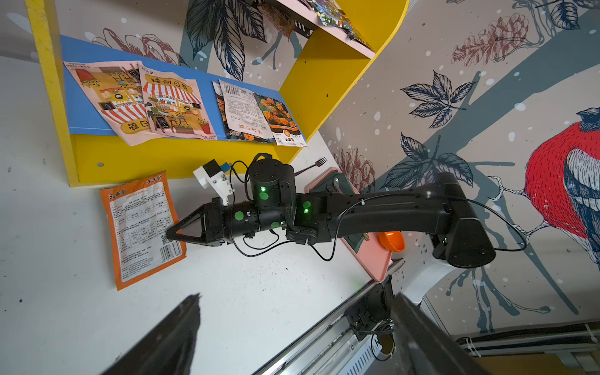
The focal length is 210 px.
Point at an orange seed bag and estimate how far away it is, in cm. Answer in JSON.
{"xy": [143, 227], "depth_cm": 40.0}
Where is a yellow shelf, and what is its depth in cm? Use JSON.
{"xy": [53, 96], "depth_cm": 25.6}
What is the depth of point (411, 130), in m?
0.794
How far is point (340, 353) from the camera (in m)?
0.488
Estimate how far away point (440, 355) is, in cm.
6.4
